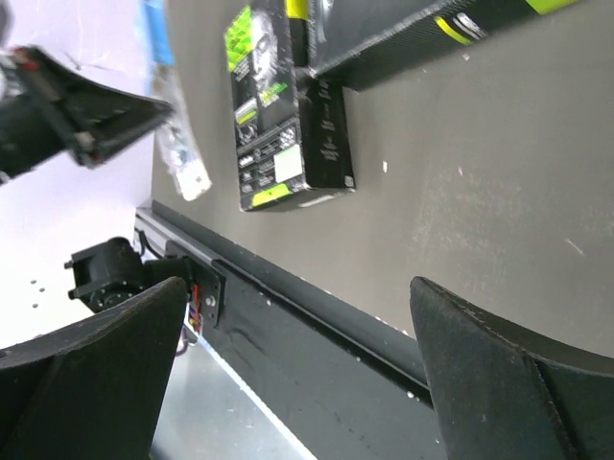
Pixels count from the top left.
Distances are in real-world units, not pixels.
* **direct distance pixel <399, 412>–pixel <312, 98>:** 24.9 cm
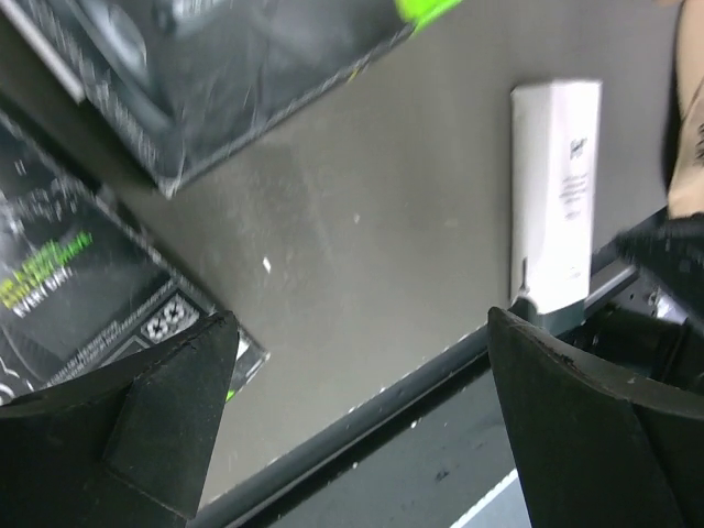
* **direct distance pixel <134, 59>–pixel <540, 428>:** 16.9 cm
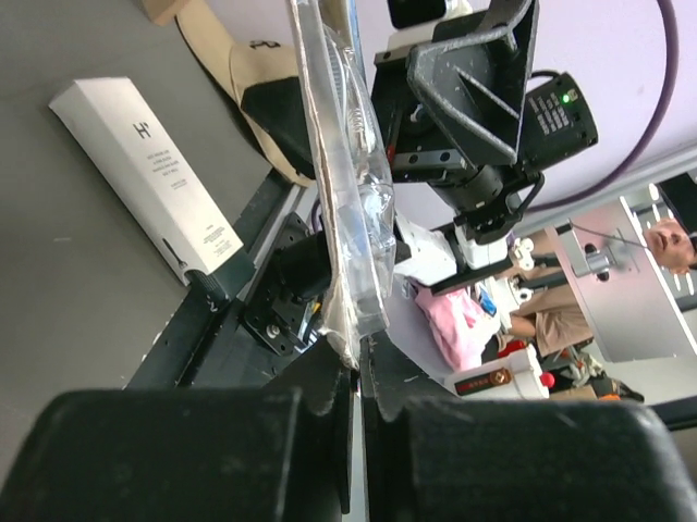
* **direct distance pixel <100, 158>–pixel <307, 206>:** 31.2 cm
